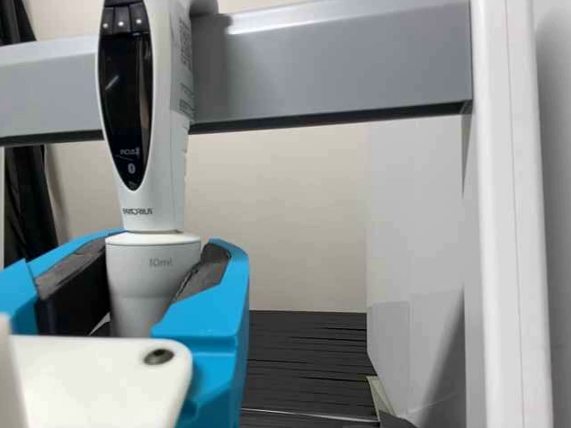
The camera is separated from the pipette seen at (146,133) by 11.1 cm.
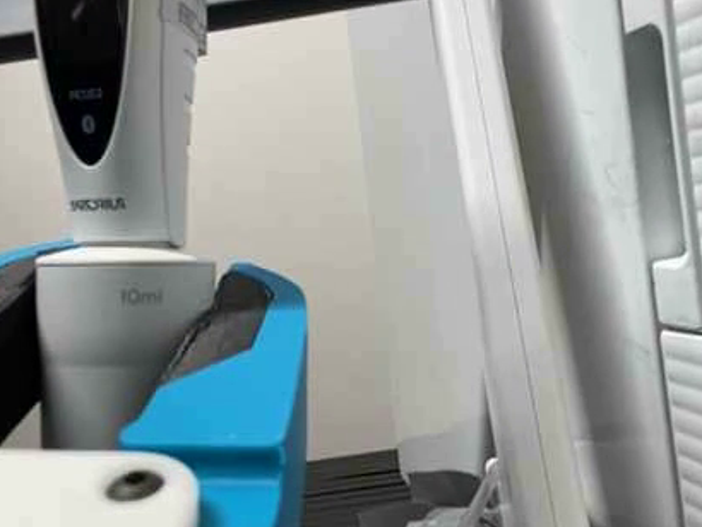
The camera is separated from the spot at pixel (524,240) by 23.4 cm.
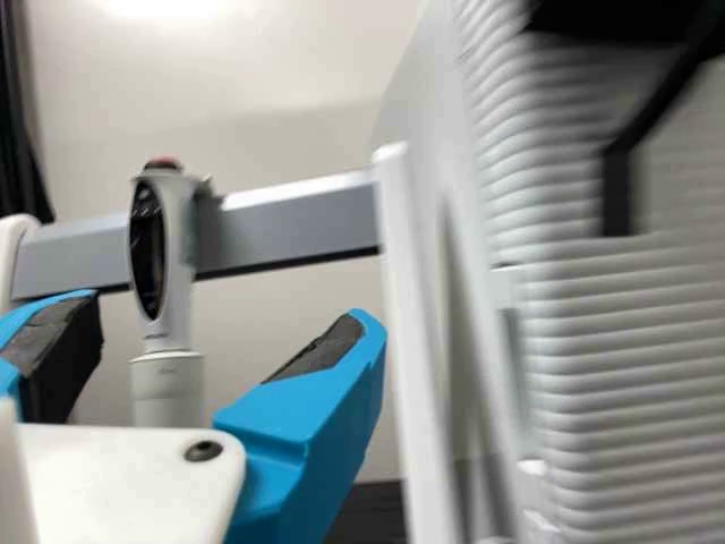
The camera is separated from the pipette seen at (156,297) by 28.9 cm.
